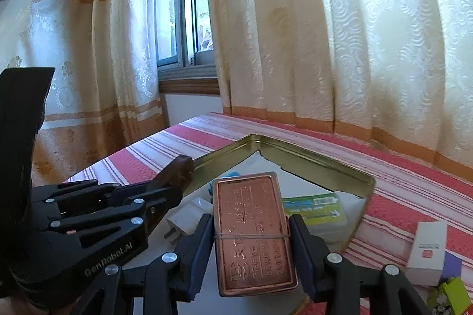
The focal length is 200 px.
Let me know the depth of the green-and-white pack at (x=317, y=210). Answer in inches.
That's 7.5in.
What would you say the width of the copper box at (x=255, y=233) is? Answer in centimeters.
About 4.0cm, judging by the image.
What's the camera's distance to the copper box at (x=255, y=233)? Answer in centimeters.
Around 10.7cm.
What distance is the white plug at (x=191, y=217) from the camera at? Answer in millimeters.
200mm.
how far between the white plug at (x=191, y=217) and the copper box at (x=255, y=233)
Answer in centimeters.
11.4cm
